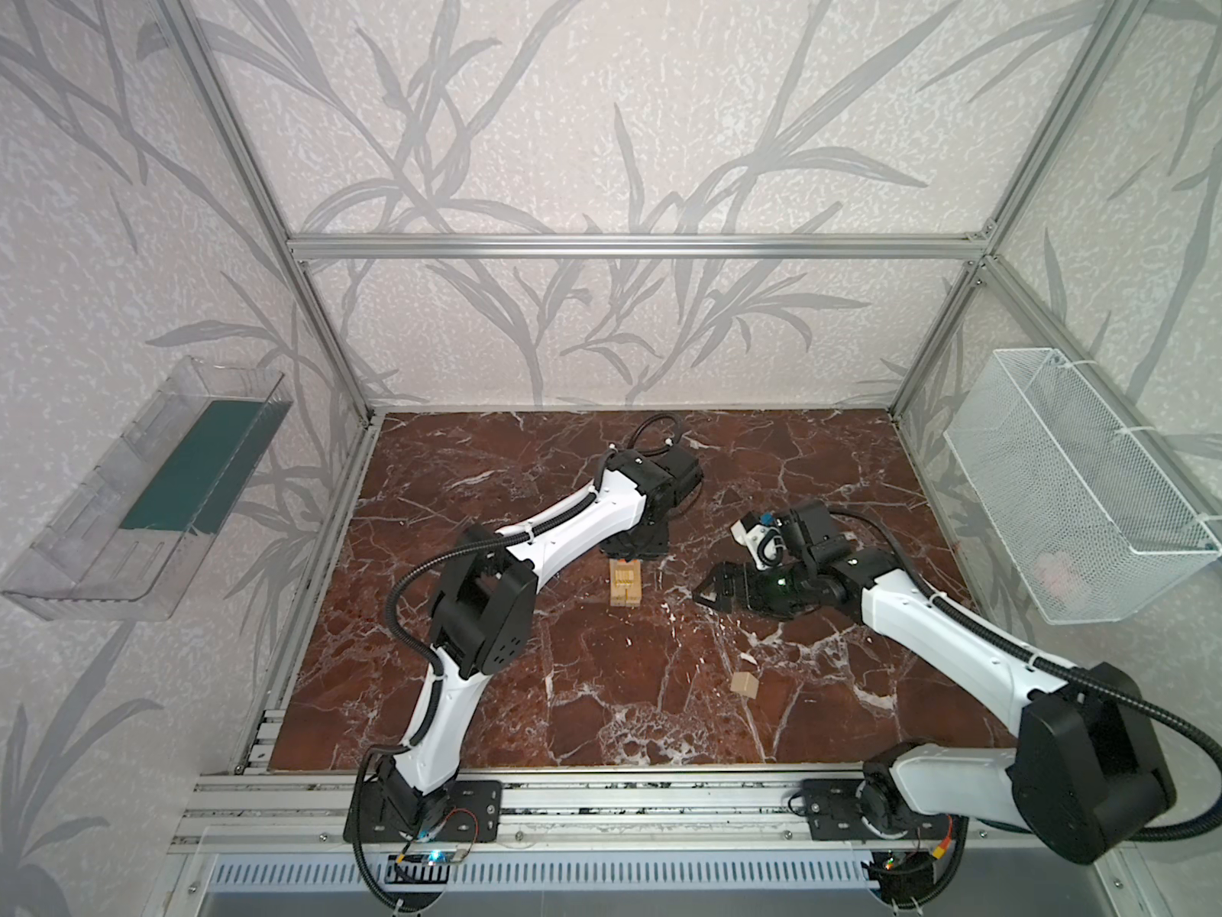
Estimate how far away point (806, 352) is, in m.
1.186
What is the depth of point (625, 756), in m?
0.801
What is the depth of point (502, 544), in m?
0.543
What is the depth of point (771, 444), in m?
1.192
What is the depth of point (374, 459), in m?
1.162
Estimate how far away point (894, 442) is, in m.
1.191
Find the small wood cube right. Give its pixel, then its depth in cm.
(745, 682), 85.0 cm
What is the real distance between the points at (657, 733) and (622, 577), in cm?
23.5
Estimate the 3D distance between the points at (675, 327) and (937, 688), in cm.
76.8
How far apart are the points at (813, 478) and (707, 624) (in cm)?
39.2
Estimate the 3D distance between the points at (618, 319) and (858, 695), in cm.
77.5
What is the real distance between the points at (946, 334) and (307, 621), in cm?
128.8
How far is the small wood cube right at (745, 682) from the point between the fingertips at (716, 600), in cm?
13.4
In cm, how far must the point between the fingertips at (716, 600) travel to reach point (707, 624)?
10.4
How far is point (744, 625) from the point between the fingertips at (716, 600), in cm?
12.1
